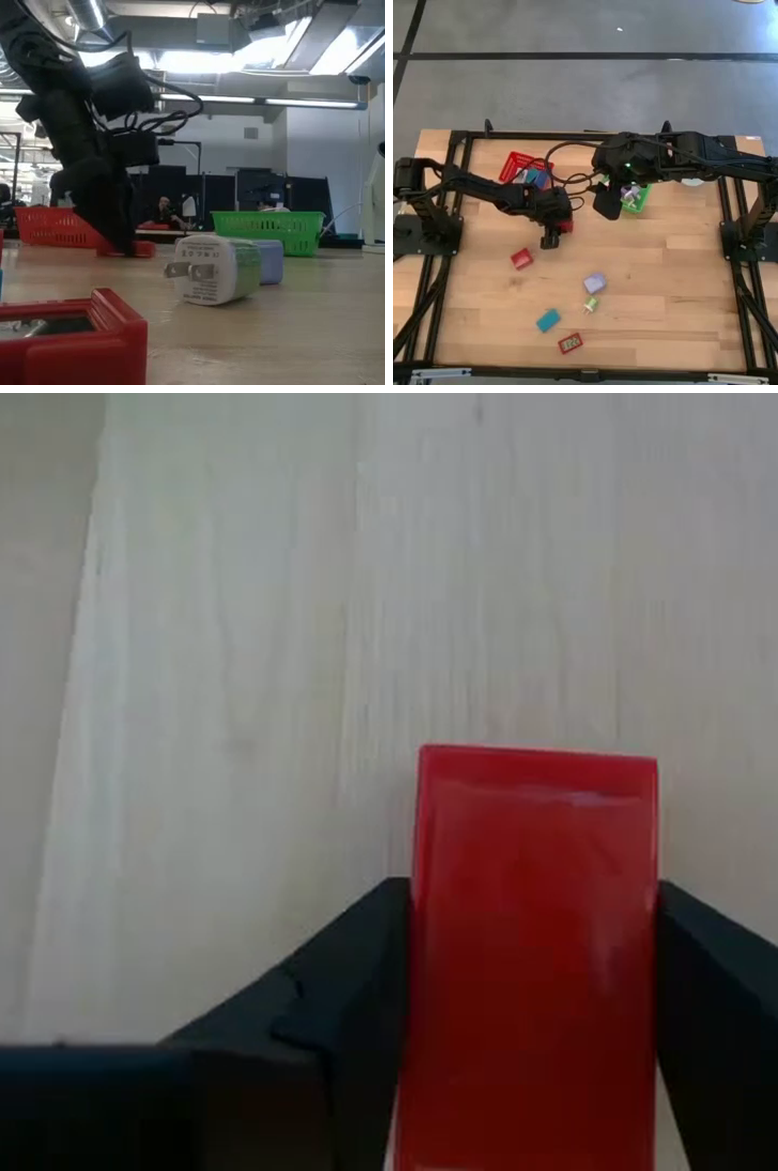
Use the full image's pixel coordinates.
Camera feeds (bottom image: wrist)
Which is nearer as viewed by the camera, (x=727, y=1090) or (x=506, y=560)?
(x=727, y=1090)

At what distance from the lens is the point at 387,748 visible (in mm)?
113

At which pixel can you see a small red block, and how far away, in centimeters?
(535, 913), 9.4 centimeters

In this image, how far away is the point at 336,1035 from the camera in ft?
0.202

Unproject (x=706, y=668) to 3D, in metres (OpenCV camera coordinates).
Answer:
(0.052, -0.019, 0.111)

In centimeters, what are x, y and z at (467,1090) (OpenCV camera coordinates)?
(1.1, 4.1, 9.2)

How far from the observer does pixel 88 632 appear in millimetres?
121

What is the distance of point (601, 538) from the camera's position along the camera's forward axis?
0.116m

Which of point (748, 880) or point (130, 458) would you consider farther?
point (130, 458)

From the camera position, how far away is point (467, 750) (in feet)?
0.323

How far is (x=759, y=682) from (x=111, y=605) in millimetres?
108

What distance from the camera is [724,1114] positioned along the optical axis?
0.069m

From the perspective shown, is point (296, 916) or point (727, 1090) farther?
point (296, 916)

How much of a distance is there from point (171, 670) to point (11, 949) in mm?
50

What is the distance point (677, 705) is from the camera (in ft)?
0.362

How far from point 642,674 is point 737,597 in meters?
0.022

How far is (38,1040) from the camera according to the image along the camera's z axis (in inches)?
4.32

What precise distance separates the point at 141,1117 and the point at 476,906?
6.3 centimetres

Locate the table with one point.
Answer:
(85, 718)
